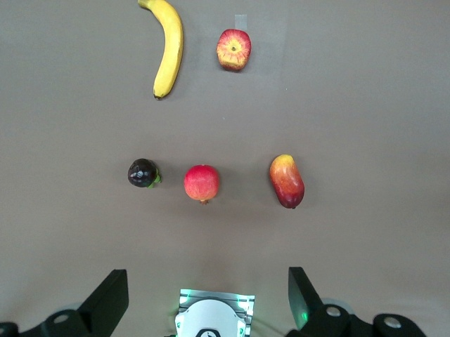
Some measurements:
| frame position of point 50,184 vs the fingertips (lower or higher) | higher |
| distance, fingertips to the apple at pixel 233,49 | 44.4 centimeters |
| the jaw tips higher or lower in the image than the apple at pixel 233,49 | lower |
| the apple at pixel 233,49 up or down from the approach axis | up |
